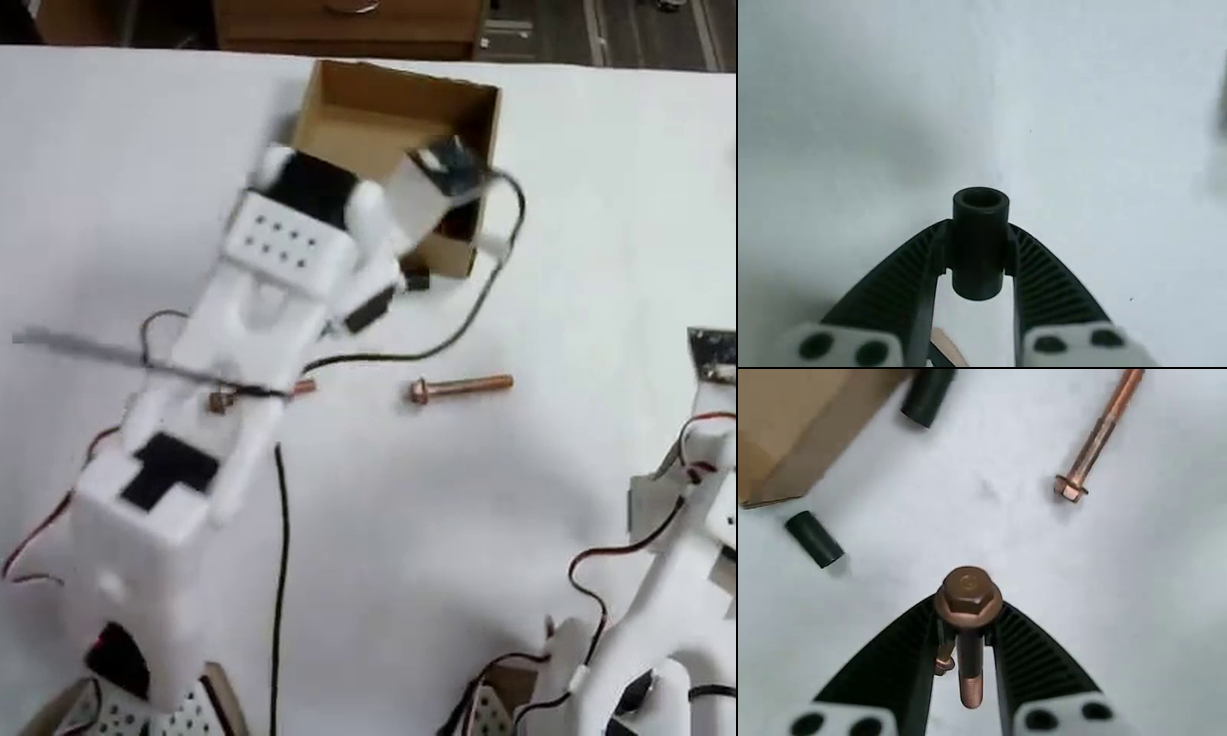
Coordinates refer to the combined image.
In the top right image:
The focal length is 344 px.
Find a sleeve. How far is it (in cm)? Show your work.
Location: (981, 210)
Endpoints: (978, 301), (982, 187)
Size in pixels = √((982 - 978)² + (301 - 187)²) = 114 px
True size ≈ 4.3 cm
Distance from the camera = focal length · true size / size in pixels = 344 · 4.3 / 114 = 13.0 cm
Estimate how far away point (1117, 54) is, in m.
0.154
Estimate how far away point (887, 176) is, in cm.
16.7
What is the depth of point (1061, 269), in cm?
10.4
